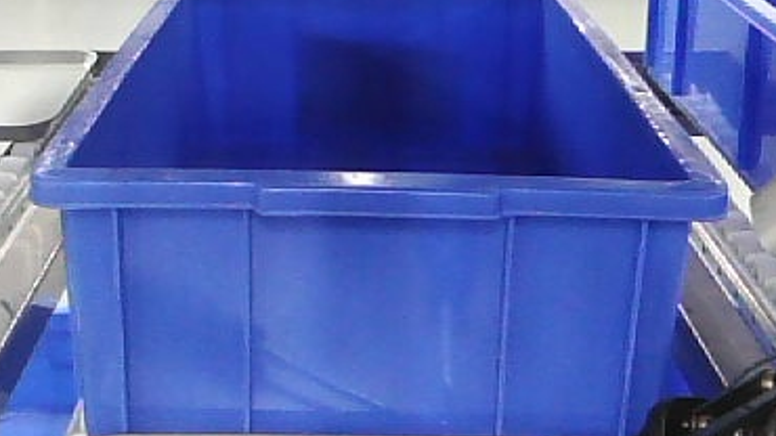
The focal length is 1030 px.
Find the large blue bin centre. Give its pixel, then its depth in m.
(298, 204), 0.510 m
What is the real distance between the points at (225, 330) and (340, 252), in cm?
7.8
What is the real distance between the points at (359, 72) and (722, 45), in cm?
34.3
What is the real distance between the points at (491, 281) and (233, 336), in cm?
14.2
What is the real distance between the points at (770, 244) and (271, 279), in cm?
29.9
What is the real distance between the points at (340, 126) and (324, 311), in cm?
44.9
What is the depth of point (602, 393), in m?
0.564
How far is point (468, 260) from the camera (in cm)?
54.1
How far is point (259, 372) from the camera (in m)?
0.562
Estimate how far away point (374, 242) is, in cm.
53.9
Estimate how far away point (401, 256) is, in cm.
54.2
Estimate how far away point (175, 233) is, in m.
0.538
